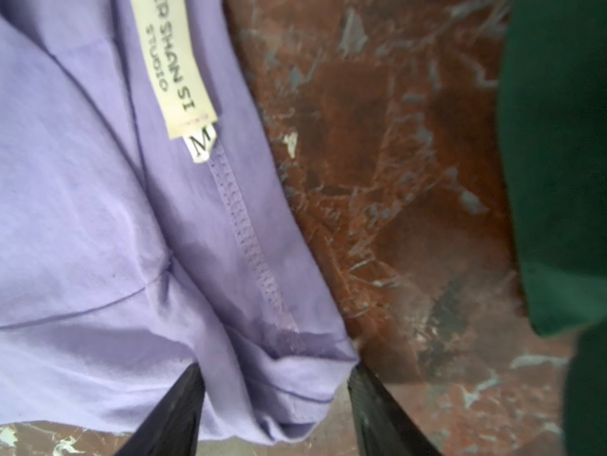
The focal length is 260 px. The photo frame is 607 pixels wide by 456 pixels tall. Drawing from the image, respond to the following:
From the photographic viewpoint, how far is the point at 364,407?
83 millimetres

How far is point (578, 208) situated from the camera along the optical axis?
0.228 ft

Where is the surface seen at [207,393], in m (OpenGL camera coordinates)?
(-0.035, -0.056, -0.089)

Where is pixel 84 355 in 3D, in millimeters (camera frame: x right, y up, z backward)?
(-85, -46, -90)

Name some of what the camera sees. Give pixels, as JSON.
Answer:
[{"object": "dark green shirt", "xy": [582, 158]}]

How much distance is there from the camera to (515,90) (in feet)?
0.218

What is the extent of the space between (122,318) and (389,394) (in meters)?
0.095

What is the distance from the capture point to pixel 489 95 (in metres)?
0.070

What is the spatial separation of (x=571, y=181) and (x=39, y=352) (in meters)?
0.178

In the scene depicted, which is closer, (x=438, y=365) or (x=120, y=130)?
(x=120, y=130)

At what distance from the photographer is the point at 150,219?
0.077 meters

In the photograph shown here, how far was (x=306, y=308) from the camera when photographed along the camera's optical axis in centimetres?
8.9

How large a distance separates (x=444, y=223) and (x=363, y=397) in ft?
0.183

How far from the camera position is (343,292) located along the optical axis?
89 millimetres

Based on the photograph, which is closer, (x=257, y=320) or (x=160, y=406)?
(x=160, y=406)

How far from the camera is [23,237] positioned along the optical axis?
0.079 metres

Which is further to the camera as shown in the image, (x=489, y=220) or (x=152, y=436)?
(x=489, y=220)

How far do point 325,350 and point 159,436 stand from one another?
55 millimetres
